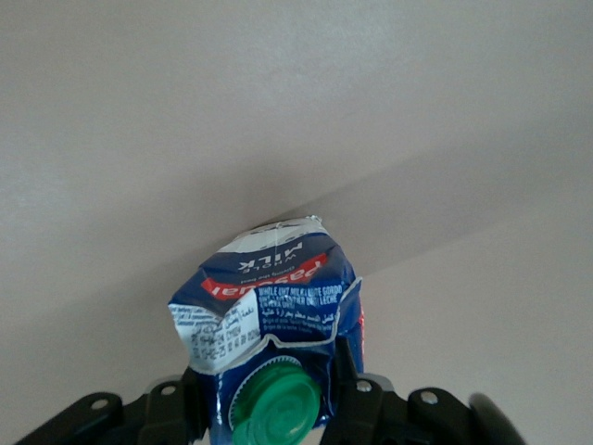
Q1. Of the two, pixel column 182, row 143 and the milk, which one is farther back?
A1. pixel column 182, row 143

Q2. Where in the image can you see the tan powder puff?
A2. not in the image

